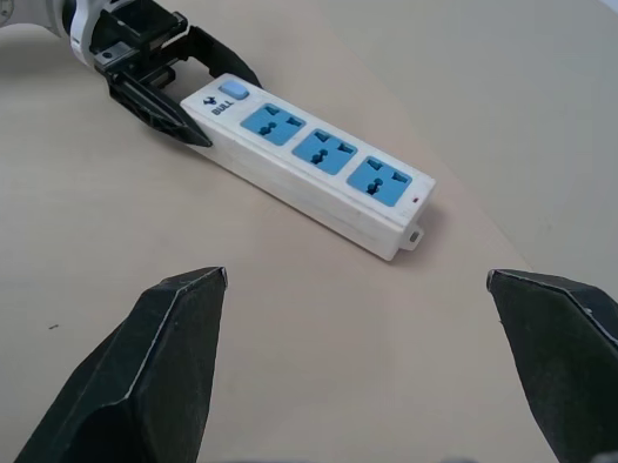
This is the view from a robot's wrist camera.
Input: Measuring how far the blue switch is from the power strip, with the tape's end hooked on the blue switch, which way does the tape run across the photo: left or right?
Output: right
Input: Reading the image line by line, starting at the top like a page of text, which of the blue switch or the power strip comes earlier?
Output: the blue switch
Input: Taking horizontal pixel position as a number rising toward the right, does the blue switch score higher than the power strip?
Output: no
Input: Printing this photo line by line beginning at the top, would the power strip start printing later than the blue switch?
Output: yes
